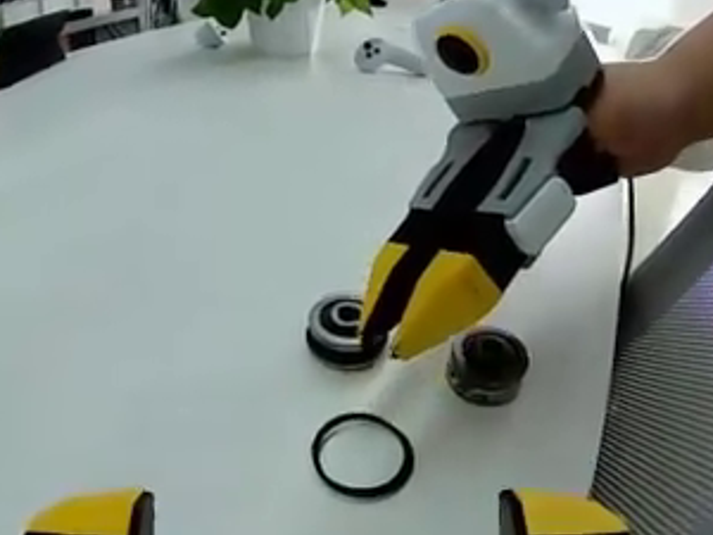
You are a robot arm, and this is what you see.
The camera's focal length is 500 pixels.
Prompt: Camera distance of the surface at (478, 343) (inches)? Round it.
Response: 10

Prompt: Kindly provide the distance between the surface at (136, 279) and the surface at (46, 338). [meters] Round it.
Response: 0.08

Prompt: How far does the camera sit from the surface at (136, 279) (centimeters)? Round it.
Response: 31

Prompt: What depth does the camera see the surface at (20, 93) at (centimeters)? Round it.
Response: 75

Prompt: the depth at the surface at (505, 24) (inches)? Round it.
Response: 8

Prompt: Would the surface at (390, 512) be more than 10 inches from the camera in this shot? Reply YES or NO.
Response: NO.

